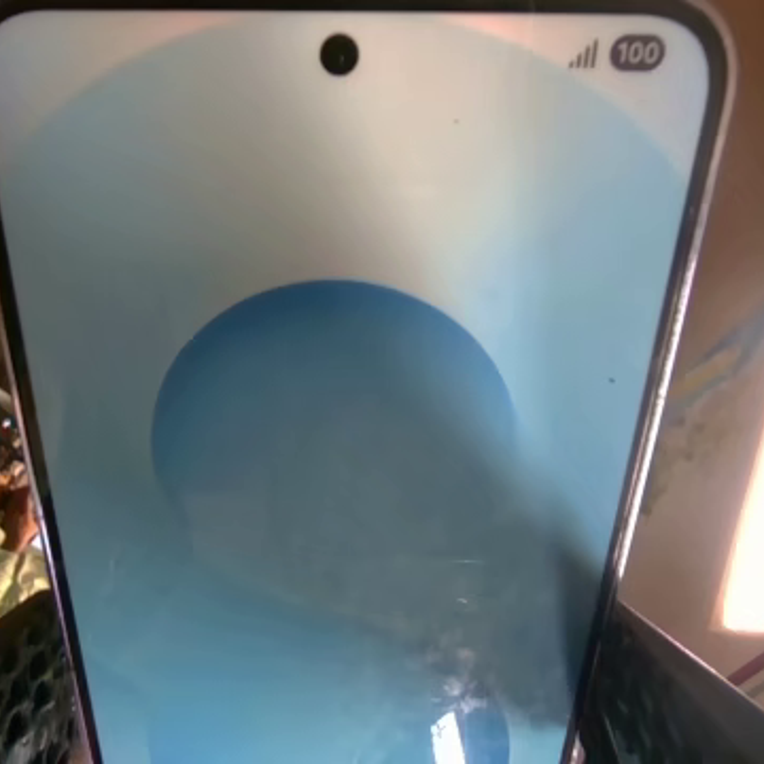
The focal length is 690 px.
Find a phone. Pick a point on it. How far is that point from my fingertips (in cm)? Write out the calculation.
Where the fingertips would meet: pixel (323, 627), depth: about 9.5 cm
Phone: pixel (340, 204), depth: about 6.8 cm
Ahead = object depth - fingertip depth = 6.8 - 9.5 = -2.7 cm
Right of the fingertips: about 0.2 cm
Down from the fingertips: about -5.2 cm
Total distance = sqrt(ahead^2 + right^2 + down^2) = sqrt((-2.7)^2 + 0.2^2 + (-5.2)^2) = 5.9 cm
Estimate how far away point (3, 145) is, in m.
0.07
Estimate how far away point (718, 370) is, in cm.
267.8
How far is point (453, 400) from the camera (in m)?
0.08
